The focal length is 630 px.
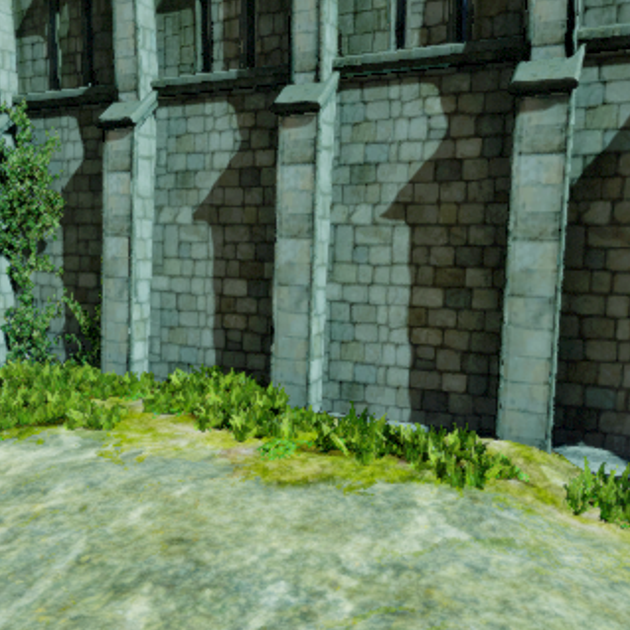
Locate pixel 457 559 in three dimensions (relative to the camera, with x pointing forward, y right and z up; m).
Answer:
(5.09, 1.19, -2.03)

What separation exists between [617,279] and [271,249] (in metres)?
5.50

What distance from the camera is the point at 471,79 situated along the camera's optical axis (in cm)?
925

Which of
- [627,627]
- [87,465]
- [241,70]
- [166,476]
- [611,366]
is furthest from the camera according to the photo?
[241,70]

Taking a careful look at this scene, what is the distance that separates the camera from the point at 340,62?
33.1 feet

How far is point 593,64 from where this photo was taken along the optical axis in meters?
8.43

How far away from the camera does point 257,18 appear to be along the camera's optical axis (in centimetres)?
1092

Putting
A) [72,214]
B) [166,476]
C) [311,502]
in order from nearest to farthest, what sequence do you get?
1. [311,502]
2. [166,476]
3. [72,214]

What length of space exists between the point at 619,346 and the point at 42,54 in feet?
40.2

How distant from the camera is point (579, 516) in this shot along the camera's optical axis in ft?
21.8

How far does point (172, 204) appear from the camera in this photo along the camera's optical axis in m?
11.9

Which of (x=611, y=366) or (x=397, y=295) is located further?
(x=397, y=295)

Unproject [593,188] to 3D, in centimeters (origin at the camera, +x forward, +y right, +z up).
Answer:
(843, 383, 173)

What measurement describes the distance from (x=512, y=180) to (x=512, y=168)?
6.2 inches

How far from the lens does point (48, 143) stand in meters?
13.0

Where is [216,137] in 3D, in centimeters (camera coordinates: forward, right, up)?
(1142, -169, 313)

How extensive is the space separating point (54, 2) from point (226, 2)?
162 inches

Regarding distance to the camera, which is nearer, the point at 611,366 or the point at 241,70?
the point at 611,366

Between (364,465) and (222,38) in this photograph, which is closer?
(364,465)

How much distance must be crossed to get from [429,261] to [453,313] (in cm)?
87

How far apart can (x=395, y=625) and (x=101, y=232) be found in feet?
34.1

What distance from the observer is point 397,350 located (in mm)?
9805

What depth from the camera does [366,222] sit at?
10.1 metres
